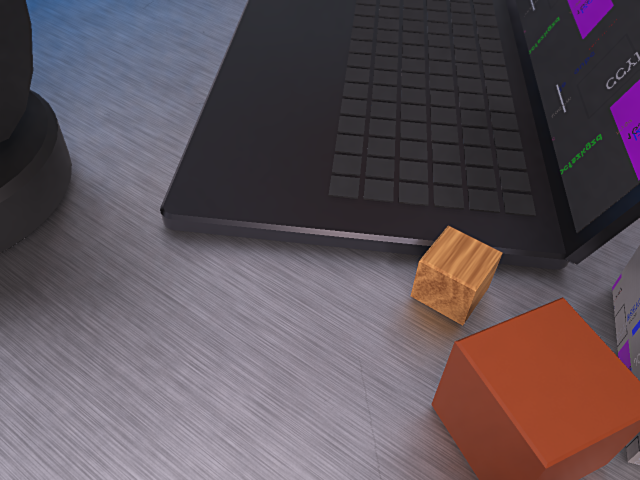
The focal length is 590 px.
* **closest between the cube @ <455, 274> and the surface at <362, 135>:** The cube @ <455, 274>
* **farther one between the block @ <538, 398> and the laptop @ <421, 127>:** The laptop
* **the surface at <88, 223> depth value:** 0.314 metres
